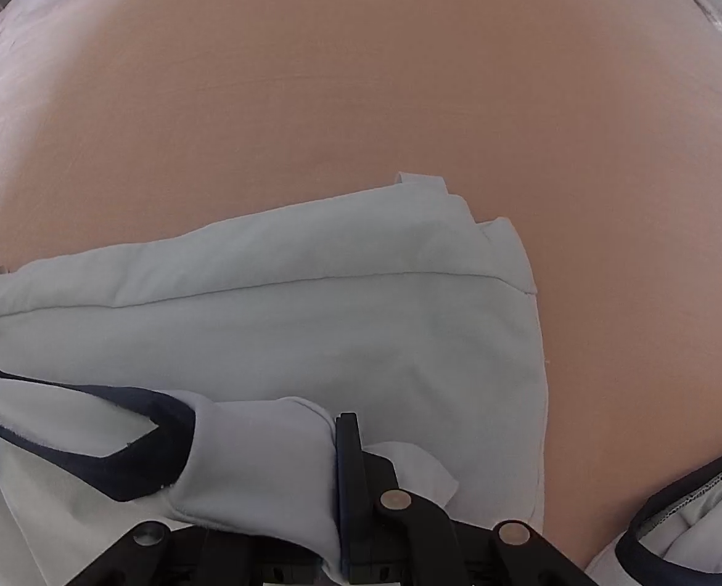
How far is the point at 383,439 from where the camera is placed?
0.418 ft

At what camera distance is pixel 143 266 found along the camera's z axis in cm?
15.6

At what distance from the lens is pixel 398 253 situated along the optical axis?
13.6cm

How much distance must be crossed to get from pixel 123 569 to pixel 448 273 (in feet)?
0.428

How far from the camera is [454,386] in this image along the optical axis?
0.129 metres

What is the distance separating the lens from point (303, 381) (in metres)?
0.134

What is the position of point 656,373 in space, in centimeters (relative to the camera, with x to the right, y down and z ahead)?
(13.2, 3.1, 12.8)

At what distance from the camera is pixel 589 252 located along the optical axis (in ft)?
0.476

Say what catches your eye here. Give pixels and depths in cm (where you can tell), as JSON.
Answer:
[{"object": "dark blue collar", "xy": [137, 452]}, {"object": "pale blue shirt", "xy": [236, 323], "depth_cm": 14.3}]

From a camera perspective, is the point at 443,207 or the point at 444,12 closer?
the point at 443,207

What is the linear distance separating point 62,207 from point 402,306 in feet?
0.712

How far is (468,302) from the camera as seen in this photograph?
13.2 cm

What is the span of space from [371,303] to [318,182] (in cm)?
6.4

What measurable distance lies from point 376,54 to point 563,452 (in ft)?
0.715

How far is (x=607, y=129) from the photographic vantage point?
0.533ft

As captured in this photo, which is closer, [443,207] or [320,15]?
[443,207]

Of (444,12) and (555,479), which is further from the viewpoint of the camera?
(444,12)

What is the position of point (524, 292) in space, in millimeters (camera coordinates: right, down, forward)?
(61, -1, 132)
